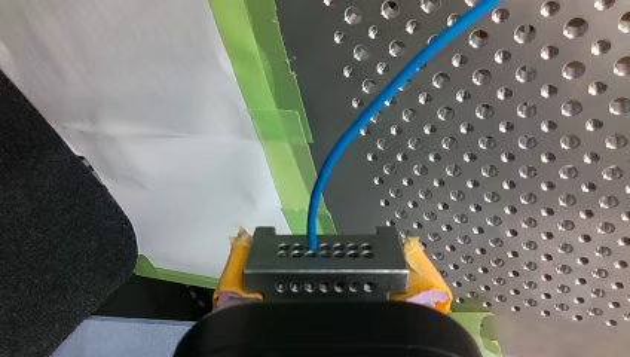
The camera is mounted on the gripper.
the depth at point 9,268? 45.2 centimeters
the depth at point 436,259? 33.2 centimeters
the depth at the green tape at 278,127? 30.4 centimeters
